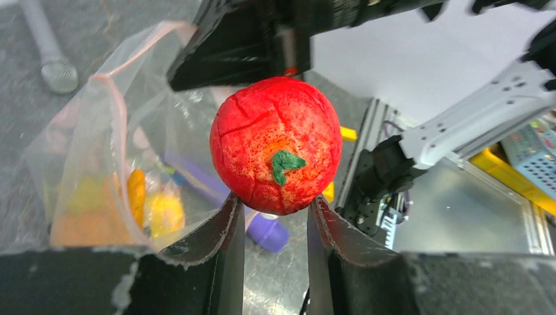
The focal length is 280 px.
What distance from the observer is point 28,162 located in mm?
389

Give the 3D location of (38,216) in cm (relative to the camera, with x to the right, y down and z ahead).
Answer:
(-31.6, 7.5, 36.3)

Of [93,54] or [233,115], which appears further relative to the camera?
[93,54]

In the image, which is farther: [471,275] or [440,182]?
[440,182]

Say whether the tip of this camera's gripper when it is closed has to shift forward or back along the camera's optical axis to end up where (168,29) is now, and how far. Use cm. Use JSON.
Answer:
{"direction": "forward", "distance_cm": 2.6}

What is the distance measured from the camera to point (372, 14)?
17.4 centimetres

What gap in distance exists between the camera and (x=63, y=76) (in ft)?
1.427

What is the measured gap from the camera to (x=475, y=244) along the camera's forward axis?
0.638 meters

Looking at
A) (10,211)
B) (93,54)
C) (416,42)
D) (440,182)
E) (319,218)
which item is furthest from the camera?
(440,182)

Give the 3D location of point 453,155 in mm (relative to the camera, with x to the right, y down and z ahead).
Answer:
(466, -7, 769)

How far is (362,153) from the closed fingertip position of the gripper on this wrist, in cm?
52.2

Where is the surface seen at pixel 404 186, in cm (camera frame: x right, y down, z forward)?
(21.1, 4.8, 48.7)

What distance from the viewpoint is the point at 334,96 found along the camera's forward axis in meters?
0.725

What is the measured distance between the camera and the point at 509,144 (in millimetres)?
745

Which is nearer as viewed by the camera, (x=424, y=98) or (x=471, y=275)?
(x=471, y=275)

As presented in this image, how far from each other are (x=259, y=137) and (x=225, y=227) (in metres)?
0.038

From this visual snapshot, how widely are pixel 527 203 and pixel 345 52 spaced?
0.670m

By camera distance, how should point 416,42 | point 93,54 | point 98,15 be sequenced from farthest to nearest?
1. point 416,42
2. point 98,15
3. point 93,54

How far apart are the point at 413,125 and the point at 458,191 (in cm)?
21.0

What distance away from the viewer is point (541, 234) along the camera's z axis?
0.747 meters

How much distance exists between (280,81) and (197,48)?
8.9 cm

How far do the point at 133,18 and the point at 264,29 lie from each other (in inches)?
22.76

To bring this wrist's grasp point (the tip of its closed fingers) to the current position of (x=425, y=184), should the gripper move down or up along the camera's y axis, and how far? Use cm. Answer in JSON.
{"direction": "down", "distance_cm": 4.3}

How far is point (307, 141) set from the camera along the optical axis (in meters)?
0.113

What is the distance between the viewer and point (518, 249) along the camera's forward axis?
0.685 metres

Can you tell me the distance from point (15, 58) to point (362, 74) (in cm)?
71.3

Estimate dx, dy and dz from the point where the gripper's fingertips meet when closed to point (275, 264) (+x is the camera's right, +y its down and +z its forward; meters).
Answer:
(-0.010, 0.142, 0.279)
